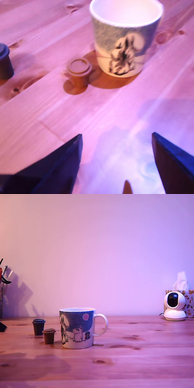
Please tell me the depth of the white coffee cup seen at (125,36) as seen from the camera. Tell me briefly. The camera is 19.3 cm from the white coffee cup seen at (125,36).
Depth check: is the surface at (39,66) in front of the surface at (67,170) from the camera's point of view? No.
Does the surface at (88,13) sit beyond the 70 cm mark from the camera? No.
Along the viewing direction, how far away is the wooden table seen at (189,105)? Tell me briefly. I'd say 21.8 cm.
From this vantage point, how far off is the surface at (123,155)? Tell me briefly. The camera is 18.3 cm from the surface at (123,155).
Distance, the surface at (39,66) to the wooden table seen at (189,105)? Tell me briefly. roughly 20.8 cm
